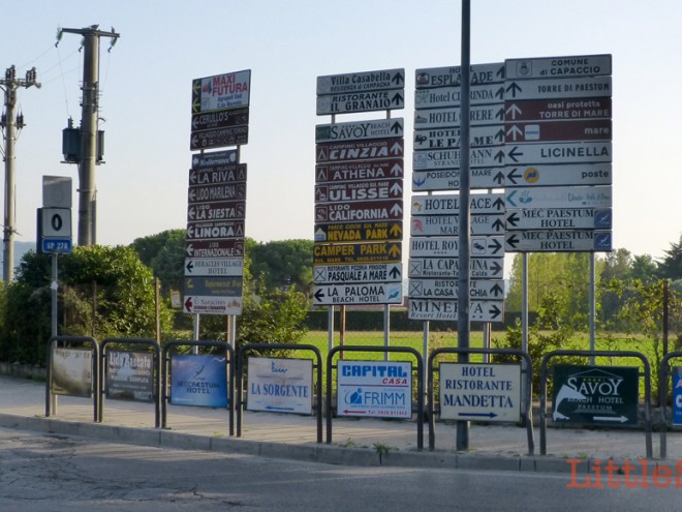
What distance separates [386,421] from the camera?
13.5 m

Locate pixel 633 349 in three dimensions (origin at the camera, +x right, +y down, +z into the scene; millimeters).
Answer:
(4394, 1396, 14811)

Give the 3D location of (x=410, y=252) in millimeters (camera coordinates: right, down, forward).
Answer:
(1042, -46, 14889)

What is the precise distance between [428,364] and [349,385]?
108 centimetres

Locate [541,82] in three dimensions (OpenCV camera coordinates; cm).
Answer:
(278, -240, 1373)

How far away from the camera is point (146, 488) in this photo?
930 cm

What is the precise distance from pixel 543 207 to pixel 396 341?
1816 centimetres

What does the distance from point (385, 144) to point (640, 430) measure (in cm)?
547

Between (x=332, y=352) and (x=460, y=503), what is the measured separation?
350 centimetres

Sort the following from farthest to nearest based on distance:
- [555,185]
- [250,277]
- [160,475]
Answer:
[250,277]
[555,185]
[160,475]

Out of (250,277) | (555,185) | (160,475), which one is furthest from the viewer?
(250,277)

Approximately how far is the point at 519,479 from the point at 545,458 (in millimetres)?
686

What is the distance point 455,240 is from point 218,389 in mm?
4342

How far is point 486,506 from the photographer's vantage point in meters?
8.45

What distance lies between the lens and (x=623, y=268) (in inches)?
2139

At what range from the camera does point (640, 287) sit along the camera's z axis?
13481 mm

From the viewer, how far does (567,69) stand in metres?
13.6

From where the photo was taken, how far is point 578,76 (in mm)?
13613

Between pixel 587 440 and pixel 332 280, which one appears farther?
pixel 332 280

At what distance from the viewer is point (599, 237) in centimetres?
1341

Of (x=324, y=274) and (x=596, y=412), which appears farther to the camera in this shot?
(x=324, y=274)

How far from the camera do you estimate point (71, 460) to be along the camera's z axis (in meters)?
11.0

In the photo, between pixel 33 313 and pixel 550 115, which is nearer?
pixel 550 115
